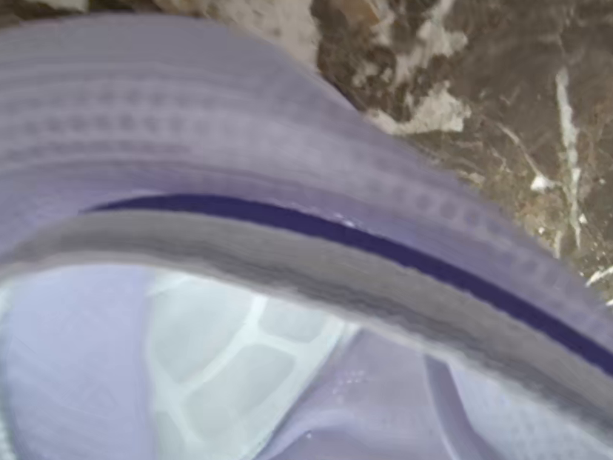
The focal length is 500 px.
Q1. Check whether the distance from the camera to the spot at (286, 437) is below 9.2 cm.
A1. no

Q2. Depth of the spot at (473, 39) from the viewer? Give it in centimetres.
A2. about 14.5 cm

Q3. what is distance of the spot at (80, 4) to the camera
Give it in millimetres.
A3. about 111 mm

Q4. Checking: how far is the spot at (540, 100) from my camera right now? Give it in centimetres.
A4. about 16.6 cm

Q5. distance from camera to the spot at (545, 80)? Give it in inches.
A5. about 6.4 in

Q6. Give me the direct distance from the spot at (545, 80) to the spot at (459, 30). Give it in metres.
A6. about 0.040 m

